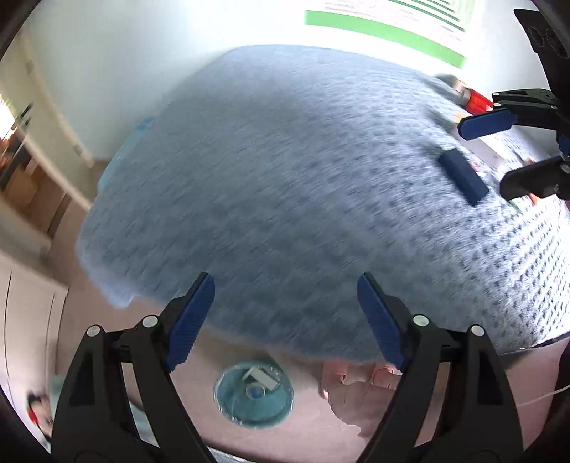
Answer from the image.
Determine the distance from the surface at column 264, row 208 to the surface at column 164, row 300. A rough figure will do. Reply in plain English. roughly 153 mm
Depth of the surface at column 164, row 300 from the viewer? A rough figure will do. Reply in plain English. 205 mm.
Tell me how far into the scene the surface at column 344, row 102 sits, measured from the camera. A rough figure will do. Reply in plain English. Around 310 mm.
